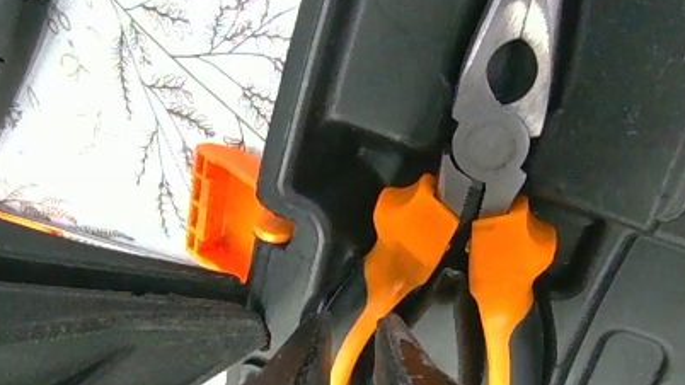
<question>Using column numbers that increase to the right, is the column of the pliers at (x=506, y=79) the smaller number compared with the orange latch at (x=225, y=220)?</question>
<answer>no</answer>
<question>If a person has spotted the orange latch at (x=225, y=220), is looking rightward in the picture the right advice for finding the pliers at (x=506, y=79)?</question>
<answer>yes</answer>
<question>With +z pointing forward from the camera, does the orange latch at (x=225, y=220) have the lesser z coordinate compared with the pliers at (x=506, y=79)?</question>
<answer>no</answer>
<question>With +z pointing forward from the camera, does the pliers at (x=506, y=79) have the greater z coordinate compared with the orange latch at (x=225, y=220)?</question>
<answer>no</answer>
